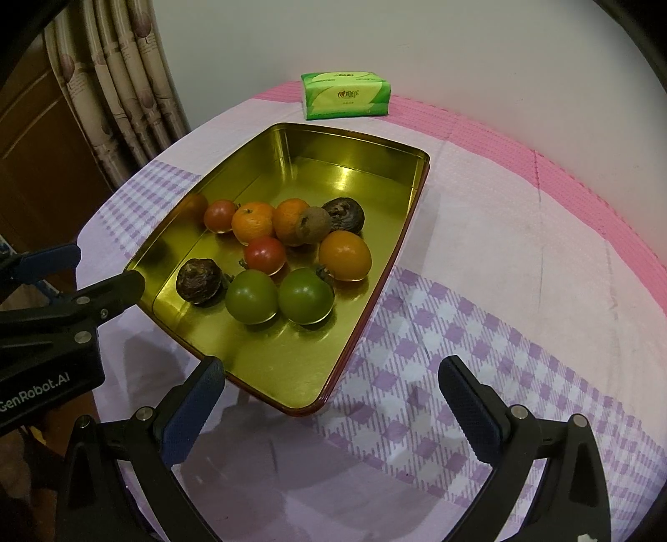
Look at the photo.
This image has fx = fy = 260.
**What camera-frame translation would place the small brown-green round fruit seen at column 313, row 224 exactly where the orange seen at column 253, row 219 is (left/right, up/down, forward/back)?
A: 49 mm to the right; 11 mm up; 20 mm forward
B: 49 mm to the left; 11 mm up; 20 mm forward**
B

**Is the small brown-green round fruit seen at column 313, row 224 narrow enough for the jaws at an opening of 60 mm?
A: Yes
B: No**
A

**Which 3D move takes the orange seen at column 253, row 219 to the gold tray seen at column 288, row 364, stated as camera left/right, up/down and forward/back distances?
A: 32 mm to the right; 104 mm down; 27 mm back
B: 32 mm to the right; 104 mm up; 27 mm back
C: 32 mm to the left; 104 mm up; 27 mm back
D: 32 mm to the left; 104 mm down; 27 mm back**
A

